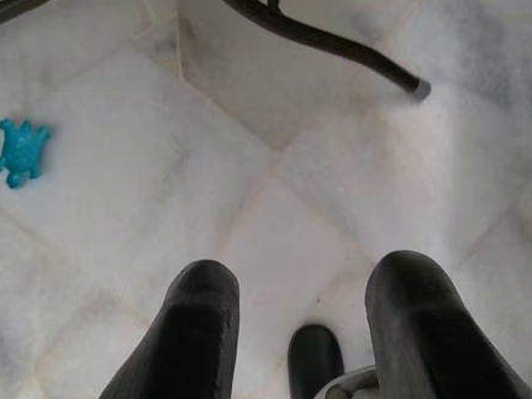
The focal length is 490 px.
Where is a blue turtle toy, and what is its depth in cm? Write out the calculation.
Position in the image: (23, 152)
Endpoints: (9, 187), (28, 118)
Size in the image = sqrt((28 - 9)^2 + (187 - 118)^2) = 72 px
Actual size: about 9.1 cm
Distance = focal length * actual size / size in the image = 490 * 9.1 / 72 = 61.9 cm
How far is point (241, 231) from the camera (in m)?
0.630
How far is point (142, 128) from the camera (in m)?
0.638
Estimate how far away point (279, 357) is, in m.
0.621
